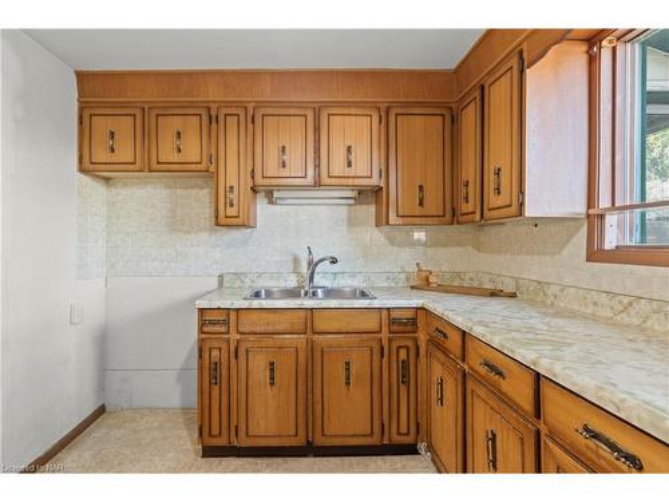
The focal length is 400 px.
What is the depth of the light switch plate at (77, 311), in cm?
255.3
